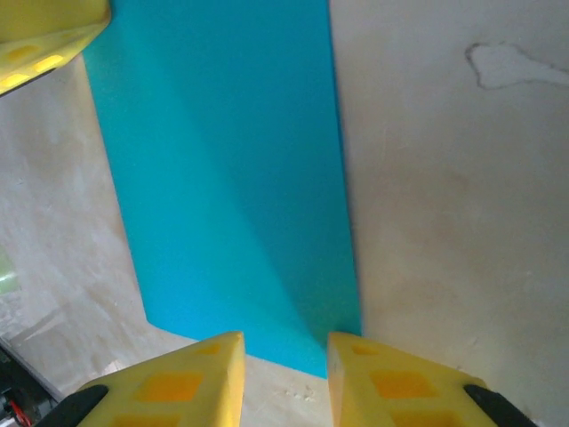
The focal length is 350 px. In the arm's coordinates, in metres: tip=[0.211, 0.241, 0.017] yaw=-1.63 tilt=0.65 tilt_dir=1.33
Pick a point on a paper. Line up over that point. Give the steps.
Paper: at (222, 178)
Where the gripper would land: (305, 331)
Offset right in the picture ≈ -0.029 m
Offset up in the picture ≈ 0.041 m
Picture right, in the arm's axes = (cos(yaw), sin(yaw)) = (cos(-1.63), sin(-1.63)) = (-0.059, -0.998)
Picture up, in the arm's axes = (-sin(yaw), cos(yaw)) = (0.998, -0.059)
Move = offset right × picture right + offset up × picture up = -0.029 × (-0.059, -0.998) + 0.041 × (0.998, -0.059) = (0.043, 0.027) m
Target = tip + move = (0.211, 0.241) + (0.043, 0.027) = (0.254, 0.268) m
Distance to move = √(0.043² + 0.027²) = 0.051 m
Lined up before the move (within 0.02 m)? 0.051 ≥ 0.02, so no
